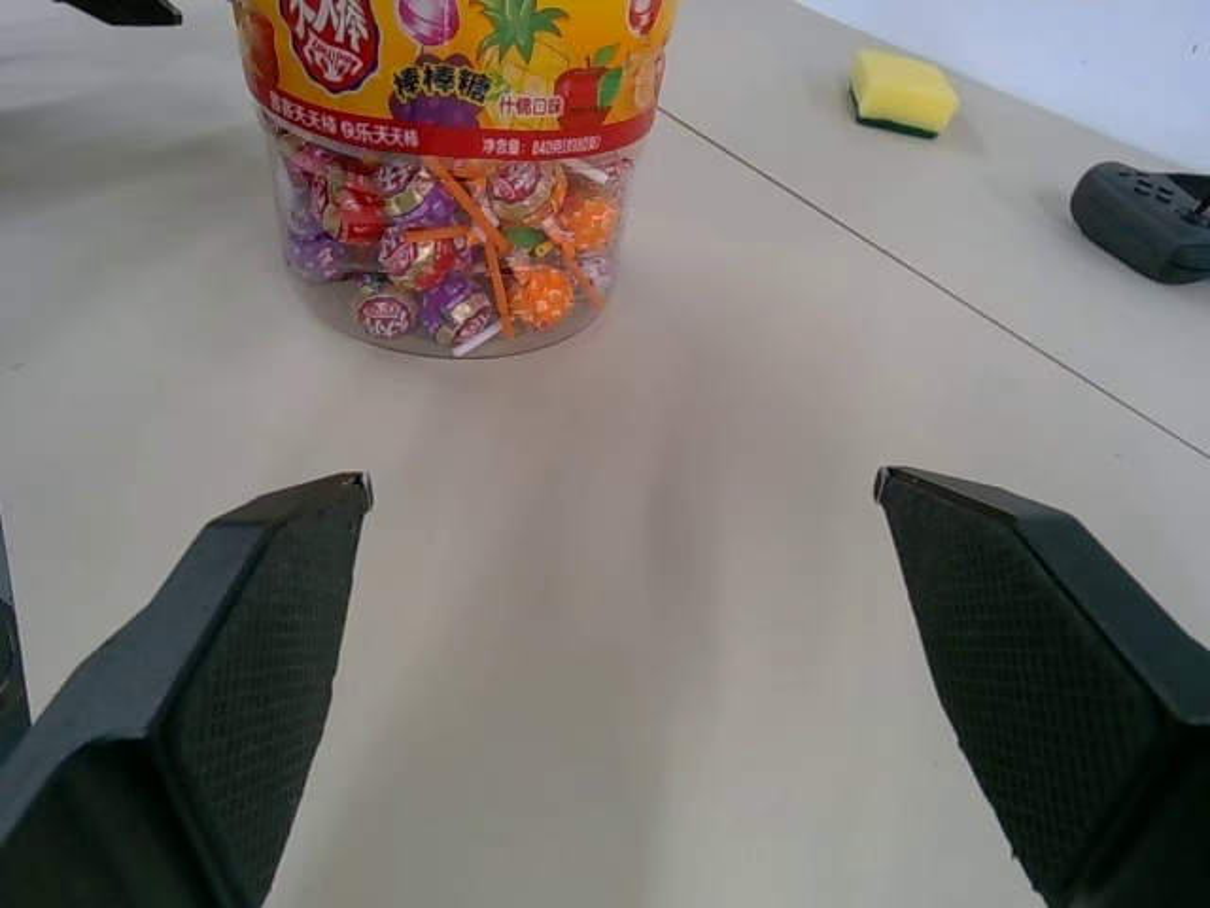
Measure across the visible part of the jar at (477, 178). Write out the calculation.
Physical span ≈ 11.2 cm
Opposite edges: (275, 178), (630, 178)
Apparent span = 630 − 275 = 355 px
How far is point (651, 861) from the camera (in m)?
0.150
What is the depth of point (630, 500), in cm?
21.9
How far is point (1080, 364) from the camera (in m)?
0.311
